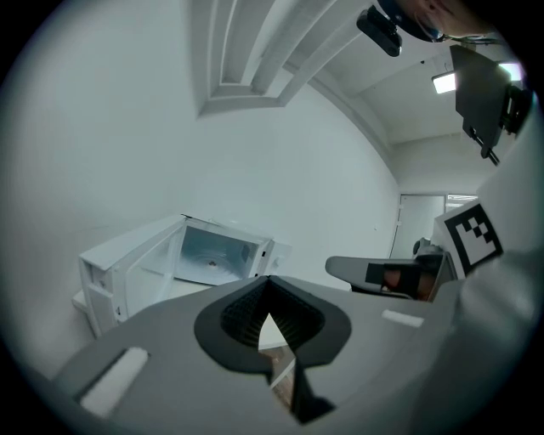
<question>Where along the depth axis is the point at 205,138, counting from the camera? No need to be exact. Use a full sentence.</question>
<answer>The point at 205,138 has a depth from the camera of 70 cm.</answer>
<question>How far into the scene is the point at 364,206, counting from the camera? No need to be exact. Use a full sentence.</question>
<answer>The image puts the point at 364,206 at a depth of 138 cm.</answer>
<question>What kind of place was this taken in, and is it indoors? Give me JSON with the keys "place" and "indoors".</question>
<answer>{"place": "room with plain pale walls", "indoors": true}</answer>
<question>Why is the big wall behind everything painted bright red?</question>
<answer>The wall isn't red; it's white.</answer>
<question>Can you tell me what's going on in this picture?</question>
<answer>A wide fisheye view from a gripper shows its gray and black parts up close in a white room, with a white, box-shaped appliance standing open by the wall.</answer>
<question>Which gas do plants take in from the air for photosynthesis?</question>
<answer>Carbon dioxide</answer>
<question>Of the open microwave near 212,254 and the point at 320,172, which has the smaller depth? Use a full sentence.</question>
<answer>Of the open microwave near 212,254 and the point at 320,172, the camera is closer to the open microwave near 212,254.</answer>
